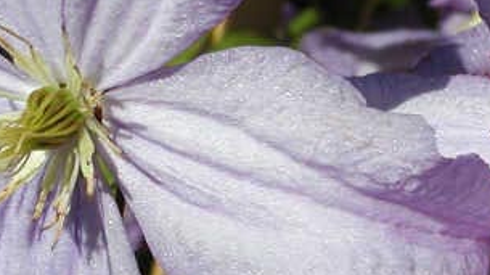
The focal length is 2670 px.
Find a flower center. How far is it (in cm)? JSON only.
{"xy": [39, 131], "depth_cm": 37.3}
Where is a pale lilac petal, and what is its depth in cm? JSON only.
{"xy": [302, 197], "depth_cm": 35.5}
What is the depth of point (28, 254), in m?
0.380
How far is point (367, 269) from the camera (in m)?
0.347
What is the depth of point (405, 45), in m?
0.503
